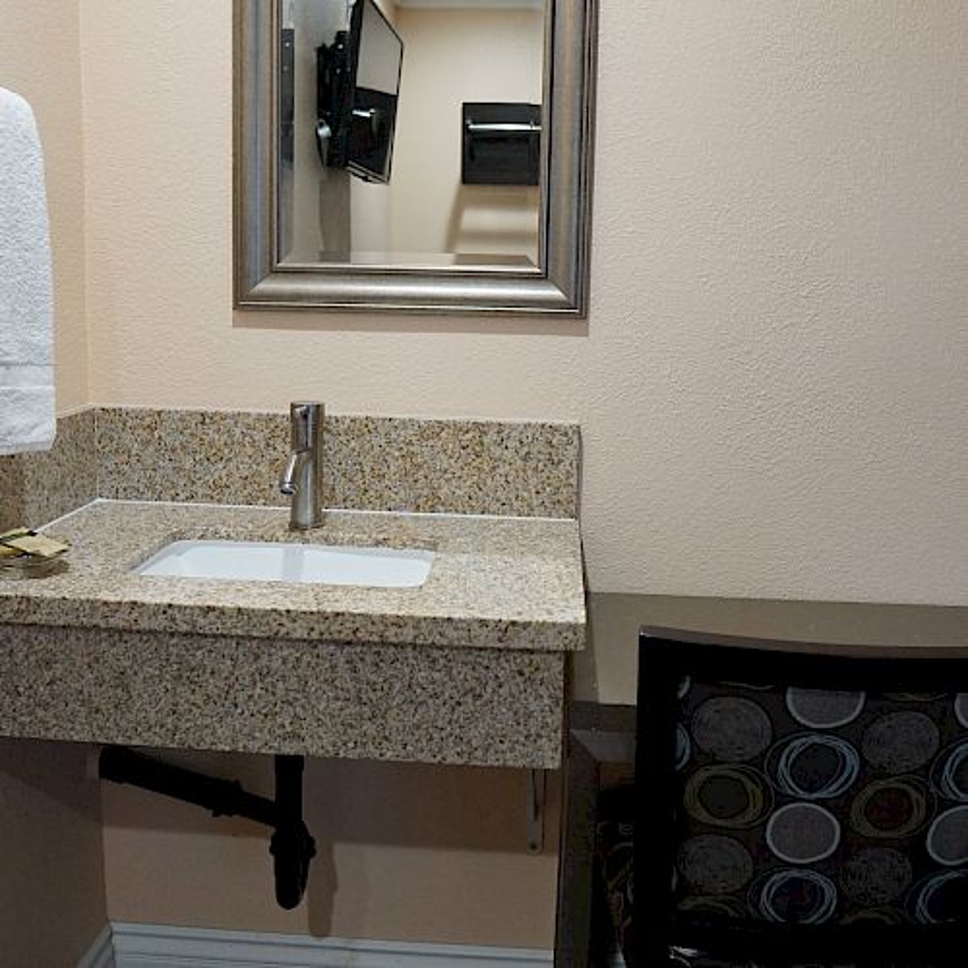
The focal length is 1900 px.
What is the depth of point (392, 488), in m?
2.89
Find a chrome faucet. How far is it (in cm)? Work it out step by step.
Location: (304, 465)
Edge pixels: (304, 529), (306, 403)
Size in the image = sqrt((306 - 304)**2 + (529 - 403)**2) = 126 px
Actual size ~ 18.5 cm
Depth = focal length * actual size / size in the image = 1900 * 18.5 / 126 = 279.0 cm
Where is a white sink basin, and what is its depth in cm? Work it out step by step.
Location: (291, 564)
Edge pixels: (136, 568), (426, 568)
Size in the image = 426 - 136 = 290 px
Actual size ~ 42.7 cm
Depth = focal length * actual size / size in the image = 1900 * 42.7 / 290 = 279.8 cm
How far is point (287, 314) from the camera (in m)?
2.89
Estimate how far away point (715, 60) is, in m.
2.79
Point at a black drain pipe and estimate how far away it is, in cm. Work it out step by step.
Location: (233, 806)
Edge pixels: (107, 746), (314, 848)
Size in the image = sqrt((314 - 107)**2 + (848 - 746)**2) = 231 px
Actual size ~ 34.3 cm
Depth = focal length * actual size / size in the image = 1900 * 34.3 / 231 = 282.1 cm
